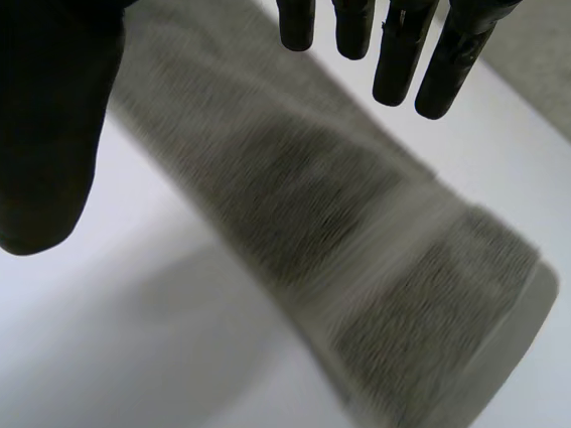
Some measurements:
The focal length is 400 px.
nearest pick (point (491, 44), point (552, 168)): Point (552, 168)
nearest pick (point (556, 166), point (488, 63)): Point (556, 166)
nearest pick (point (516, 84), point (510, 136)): Point (510, 136)
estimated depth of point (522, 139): 54.2 centimeters
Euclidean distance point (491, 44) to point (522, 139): 19.9 centimeters
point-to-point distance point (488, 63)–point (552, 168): 22.5 centimeters
